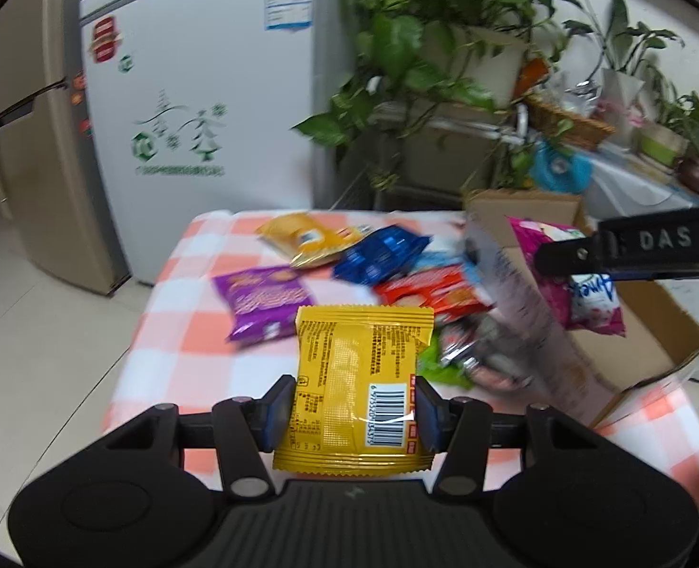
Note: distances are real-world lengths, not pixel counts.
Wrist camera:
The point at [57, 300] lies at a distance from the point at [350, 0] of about 1026 millimetres.
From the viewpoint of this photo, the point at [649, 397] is 236 millimetres away.
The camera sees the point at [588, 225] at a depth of 412 millimetres.
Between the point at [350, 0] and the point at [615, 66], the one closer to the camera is the point at [350, 0].
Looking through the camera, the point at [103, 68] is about 459 millimetres away.
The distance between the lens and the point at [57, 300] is 759 millimetres.
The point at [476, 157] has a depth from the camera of 670 millimetres.
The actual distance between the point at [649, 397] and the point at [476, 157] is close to 570 millimetres.
